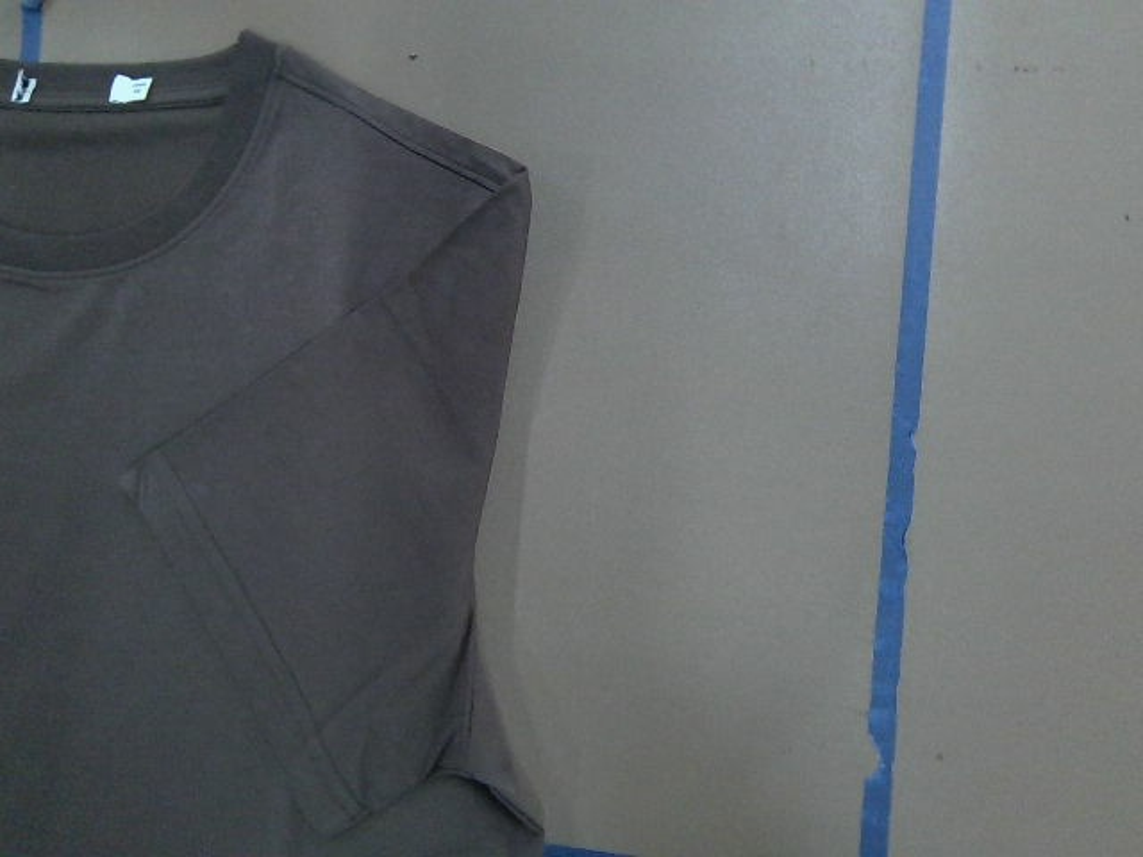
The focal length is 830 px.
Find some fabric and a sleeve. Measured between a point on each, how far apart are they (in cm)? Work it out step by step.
Fabric: at (263, 266), depth ≈ 35.9 cm
Sleeve: at (311, 509), depth ≈ 34.5 cm
Gap across the image ≈ 10.7 cm
Depth gap = 35.9 - 34.5 = 1.4 cm
Total distance = sqrt(gap across the image^2 + depth gap^2) = sqrt(10.7^2 + 1.4^2) = 10.8 cm
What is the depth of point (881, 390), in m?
0.322
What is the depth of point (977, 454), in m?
0.316
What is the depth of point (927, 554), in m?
0.315
